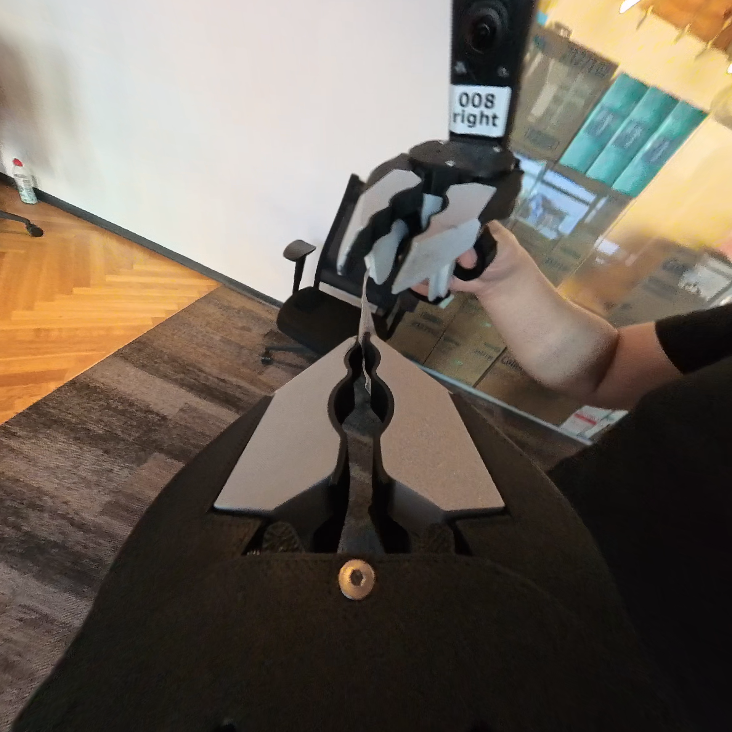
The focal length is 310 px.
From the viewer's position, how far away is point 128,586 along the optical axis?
5.3 centimetres

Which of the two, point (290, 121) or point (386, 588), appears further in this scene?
point (290, 121)

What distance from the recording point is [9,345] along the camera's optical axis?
4.249ft

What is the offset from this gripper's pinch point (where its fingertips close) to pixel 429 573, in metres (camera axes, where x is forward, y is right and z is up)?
(-0.102, 0.011, -0.049)

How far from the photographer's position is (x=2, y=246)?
166.7 cm

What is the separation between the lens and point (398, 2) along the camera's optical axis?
1.185m

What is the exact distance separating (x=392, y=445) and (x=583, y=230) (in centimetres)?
195.4

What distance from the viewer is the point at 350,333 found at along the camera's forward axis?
4.833 ft

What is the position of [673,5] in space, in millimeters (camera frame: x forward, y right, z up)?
(3193, 3193, 3743)

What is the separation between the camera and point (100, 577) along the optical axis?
0.912 metres

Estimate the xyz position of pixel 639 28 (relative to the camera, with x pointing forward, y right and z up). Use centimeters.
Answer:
(332.4, 296.1, 365.9)

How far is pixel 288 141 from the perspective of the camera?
5.066ft

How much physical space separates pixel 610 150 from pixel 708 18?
4.066 metres

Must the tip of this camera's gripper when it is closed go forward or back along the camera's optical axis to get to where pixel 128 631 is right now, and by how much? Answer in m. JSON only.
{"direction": "back", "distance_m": 0.105}

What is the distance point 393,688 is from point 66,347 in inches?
75.00

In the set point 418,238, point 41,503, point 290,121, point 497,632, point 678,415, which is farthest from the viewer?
point 290,121

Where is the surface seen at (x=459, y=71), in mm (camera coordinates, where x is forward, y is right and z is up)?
(190, 58, 182)

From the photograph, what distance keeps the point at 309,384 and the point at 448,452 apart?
1.92 inches

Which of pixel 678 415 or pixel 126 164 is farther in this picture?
pixel 126 164

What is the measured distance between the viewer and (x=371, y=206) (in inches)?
6.94

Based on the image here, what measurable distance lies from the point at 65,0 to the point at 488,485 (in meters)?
2.578

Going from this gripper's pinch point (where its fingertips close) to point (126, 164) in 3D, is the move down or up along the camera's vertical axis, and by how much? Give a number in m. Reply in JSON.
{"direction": "up", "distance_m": 1.166}

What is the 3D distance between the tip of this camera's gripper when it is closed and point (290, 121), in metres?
1.814

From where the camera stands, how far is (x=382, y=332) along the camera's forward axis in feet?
5.106

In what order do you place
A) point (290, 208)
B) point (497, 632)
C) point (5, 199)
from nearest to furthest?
point (497, 632), point (290, 208), point (5, 199)

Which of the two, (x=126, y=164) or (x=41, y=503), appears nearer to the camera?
(x=41, y=503)

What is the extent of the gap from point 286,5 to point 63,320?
1.702 metres
